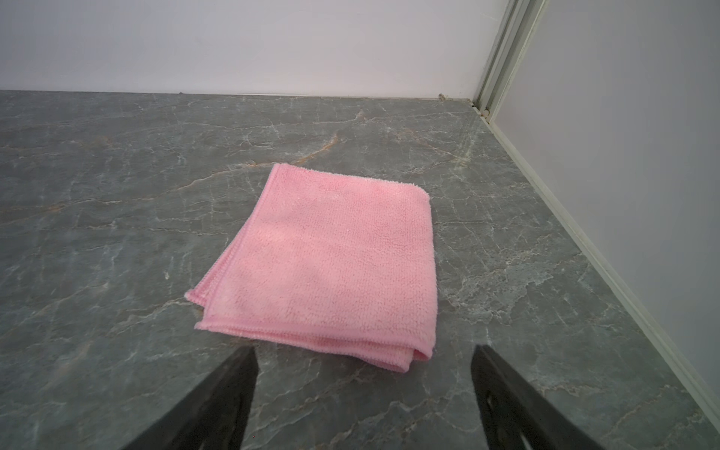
Input: For the log: distance between the folded pink cloth at (330,264) and point (644,175) (meters)? A rough figure will do.
Output: 0.29 m
Input: What's the distance to point (549,299) from the camera position (meters)? A rough figure will do.
Output: 0.19 m
Input: Please report the distance between the lens and the folded pink cloth at (330,264). Measure in meters. A rough figure will do.
Output: 0.19 m
Input: Give me the depth of point (294,106). Measure in meters. A rough figure will do.
Output: 0.37 m
Input: What's the distance from my viewpoint to point (401,49) (meters)? A rough figure will do.
Output: 0.38 m
